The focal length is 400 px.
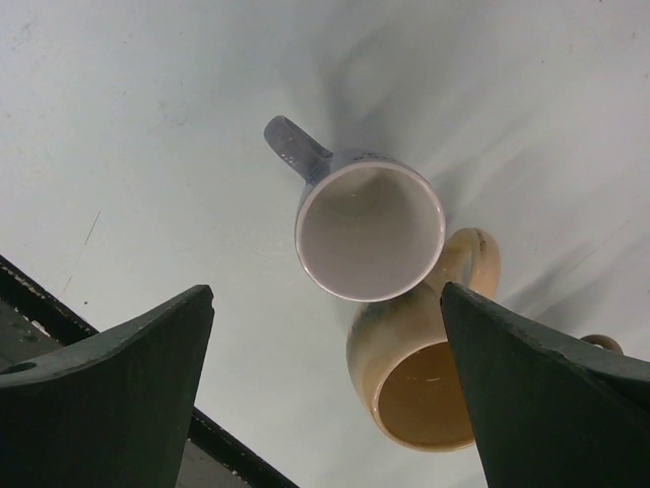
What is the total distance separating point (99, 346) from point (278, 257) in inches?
7.30

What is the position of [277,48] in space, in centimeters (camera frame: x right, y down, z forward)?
(-2.9, -11.1, 22.2)

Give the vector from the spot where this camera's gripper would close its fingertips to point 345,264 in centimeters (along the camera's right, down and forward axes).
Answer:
(0.9, -0.8, 4.8)

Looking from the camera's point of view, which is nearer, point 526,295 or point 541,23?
point 541,23

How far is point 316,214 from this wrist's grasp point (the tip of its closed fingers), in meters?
0.052

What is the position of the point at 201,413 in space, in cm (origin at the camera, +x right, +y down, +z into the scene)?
(-10.6, 13.7, 32.6)

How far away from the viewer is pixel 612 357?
78 mm

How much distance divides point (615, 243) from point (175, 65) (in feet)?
1.046

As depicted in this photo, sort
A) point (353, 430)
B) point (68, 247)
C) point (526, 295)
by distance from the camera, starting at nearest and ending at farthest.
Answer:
1. point (68, 247)
2. point (526, 295)
3. point (353, 430)

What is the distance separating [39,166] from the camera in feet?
0.782

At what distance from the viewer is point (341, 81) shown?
0.231 meters

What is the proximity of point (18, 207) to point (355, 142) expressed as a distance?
0.216 m

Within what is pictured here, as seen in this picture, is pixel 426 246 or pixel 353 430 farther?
pixel 353 430

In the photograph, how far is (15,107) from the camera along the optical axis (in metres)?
0.226

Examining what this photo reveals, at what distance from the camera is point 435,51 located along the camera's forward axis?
0.229 metres

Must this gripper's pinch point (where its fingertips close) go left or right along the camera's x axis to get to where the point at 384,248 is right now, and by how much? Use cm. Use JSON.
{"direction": "right", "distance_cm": 3.0}

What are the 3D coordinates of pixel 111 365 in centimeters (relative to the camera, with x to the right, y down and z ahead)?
(-4.5, 2.4, 8.1)

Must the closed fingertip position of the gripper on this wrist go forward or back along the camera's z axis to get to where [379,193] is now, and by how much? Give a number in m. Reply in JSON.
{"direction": "forward", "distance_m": 0.069}

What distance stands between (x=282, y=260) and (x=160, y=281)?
86mm

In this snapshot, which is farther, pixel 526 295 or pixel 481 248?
pixel 526 295

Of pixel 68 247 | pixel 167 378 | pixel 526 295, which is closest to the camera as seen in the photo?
pixel 167 378

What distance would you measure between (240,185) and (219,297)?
84mm

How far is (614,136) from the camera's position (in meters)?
0.255

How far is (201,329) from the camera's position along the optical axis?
0.447 ft

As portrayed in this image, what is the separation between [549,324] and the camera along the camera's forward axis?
31.2 centimetres

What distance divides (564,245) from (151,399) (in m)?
0.286

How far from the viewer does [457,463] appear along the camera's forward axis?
370mm
